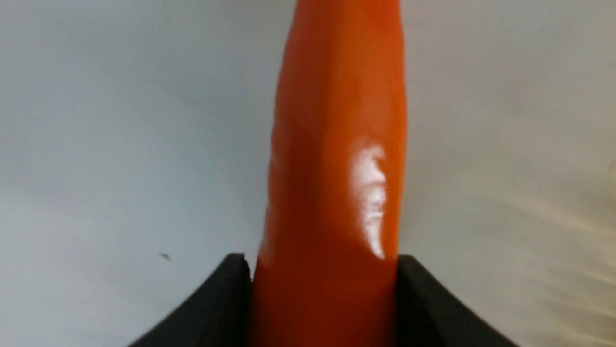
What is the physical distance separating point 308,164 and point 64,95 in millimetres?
83

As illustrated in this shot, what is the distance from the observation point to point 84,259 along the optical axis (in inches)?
5.92

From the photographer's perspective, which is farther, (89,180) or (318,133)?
(89,180)

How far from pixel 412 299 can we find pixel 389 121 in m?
0.039

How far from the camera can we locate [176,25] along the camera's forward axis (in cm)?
11.4

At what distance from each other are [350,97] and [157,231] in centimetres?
8.7

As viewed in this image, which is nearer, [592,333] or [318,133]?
[318,133]

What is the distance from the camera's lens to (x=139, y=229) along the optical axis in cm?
14.3

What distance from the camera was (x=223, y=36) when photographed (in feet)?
0.372

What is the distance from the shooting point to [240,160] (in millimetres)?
128

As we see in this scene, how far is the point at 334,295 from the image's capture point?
8.7cm

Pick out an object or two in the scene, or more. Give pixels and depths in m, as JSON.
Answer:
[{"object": "carrot", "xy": [331, 168], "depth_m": 0.086}]

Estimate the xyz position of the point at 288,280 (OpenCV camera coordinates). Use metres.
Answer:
(-0.004, 0.021, 0.088)

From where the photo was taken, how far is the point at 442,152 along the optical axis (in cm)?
12.0

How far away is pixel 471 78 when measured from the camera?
111 millimetres

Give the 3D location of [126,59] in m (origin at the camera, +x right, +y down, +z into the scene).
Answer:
(-0.050, -0.033, 0.119)

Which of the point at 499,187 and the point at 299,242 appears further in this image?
the point at 499,187

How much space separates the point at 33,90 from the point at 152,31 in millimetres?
42
